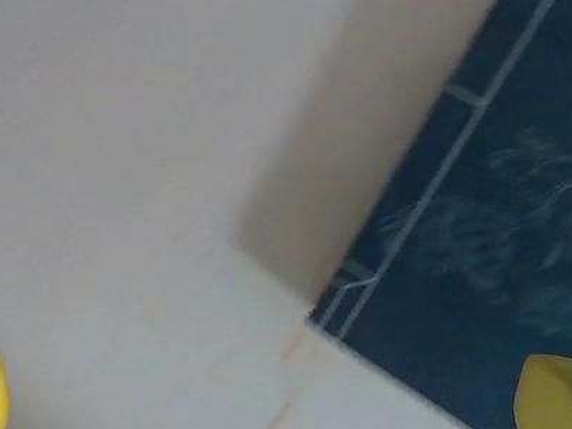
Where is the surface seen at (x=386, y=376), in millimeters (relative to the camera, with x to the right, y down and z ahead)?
(26, 41, 147)

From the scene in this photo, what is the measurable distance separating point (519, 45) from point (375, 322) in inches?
2.92

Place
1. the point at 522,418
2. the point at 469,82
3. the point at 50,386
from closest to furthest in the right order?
the point at 522,418, the point at 469,82, the point at 50,386

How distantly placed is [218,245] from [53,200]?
0.186 feet

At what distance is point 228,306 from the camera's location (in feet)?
0.543

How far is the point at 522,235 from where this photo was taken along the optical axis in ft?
0.432

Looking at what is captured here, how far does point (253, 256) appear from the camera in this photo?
0.160m

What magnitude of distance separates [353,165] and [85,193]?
0.083 meters

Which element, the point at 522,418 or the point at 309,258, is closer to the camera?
the point at 522,418

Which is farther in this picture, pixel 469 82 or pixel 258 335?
pixel 258 335

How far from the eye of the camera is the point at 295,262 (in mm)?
157

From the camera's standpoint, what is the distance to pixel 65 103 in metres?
0.166

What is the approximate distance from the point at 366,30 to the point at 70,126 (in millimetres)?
92

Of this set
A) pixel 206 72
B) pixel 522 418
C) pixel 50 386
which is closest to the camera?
pixel 522 418

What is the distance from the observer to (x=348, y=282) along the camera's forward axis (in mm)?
147

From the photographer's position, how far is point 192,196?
0.161 meters

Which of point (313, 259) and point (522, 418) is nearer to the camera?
point (522, 418)

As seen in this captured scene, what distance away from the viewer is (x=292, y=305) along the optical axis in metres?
0.160

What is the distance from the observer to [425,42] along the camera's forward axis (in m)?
0.137

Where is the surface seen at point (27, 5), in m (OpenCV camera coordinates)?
(-0.079, -0.064, 0.163)

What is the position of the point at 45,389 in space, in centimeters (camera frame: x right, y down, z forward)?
(-8.2, 5.9, 18.9)

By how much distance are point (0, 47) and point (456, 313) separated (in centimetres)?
15.4

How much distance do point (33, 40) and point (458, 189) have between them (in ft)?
0.427
